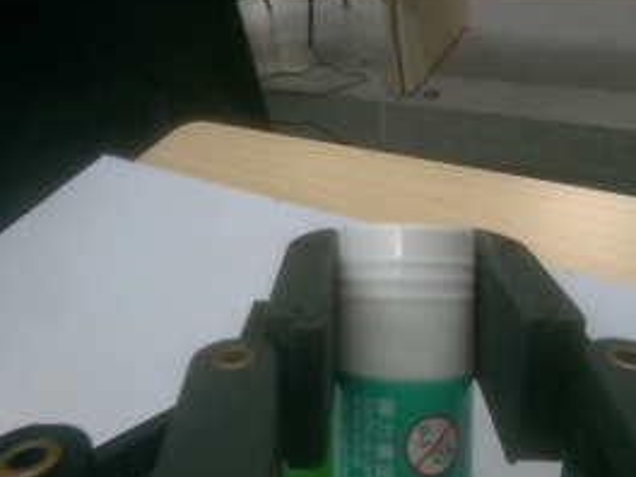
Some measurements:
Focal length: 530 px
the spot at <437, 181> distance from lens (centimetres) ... 39.0
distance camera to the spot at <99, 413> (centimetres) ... 28.0
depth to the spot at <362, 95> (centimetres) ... 184.0
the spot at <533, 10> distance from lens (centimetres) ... 207.1
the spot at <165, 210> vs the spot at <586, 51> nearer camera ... spot at <165, 210>
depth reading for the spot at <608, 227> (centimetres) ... 32.2
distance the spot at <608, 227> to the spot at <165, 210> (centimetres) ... 30.9
